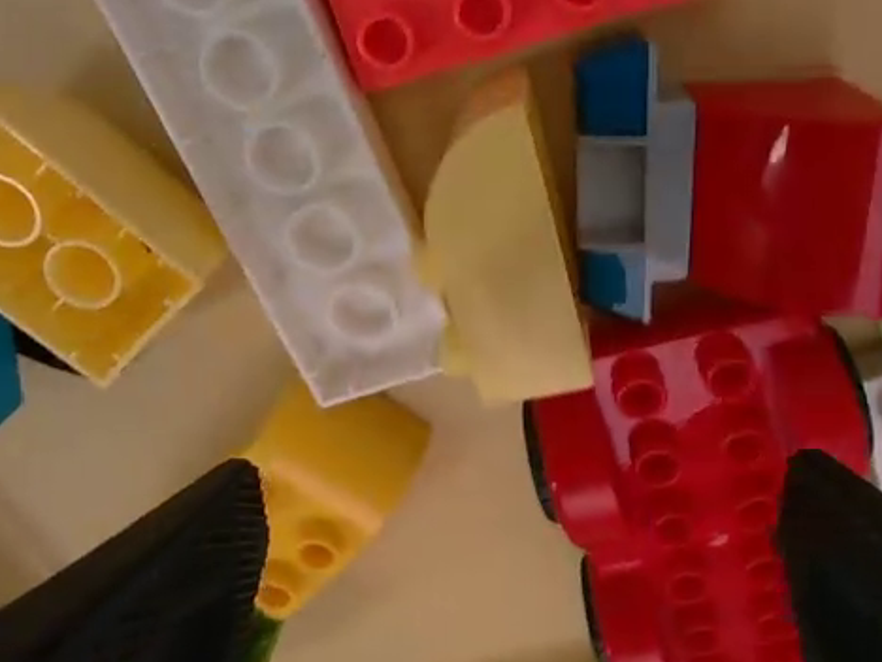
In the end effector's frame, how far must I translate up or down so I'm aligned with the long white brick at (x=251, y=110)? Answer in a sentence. In the gripper frame, the vertical correction needed to align with the long white brick at (x=251, y=110) is 3.5 cm up.
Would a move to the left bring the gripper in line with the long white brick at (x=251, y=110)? Yes
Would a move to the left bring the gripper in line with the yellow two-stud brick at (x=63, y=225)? Yes
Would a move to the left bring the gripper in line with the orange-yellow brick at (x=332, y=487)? Yes
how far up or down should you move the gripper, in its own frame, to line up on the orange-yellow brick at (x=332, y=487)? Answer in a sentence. For the arm to point straight at the orange-yellow brick at (x=332, y=487), its up/down shift in the tool frame is 4.4 cm down.
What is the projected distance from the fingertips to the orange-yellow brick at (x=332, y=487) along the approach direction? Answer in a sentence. The remaining forward travel before the fingers are even with the orange-yellow brick at (x=332, y=487) is 4.5 cm.
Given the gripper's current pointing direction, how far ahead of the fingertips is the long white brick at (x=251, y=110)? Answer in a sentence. The long white brick at (x=251, y=110) lies ahead of the gripper tips, along the gripper axis, by 5.5 cm.
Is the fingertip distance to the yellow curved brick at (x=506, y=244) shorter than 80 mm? Yes
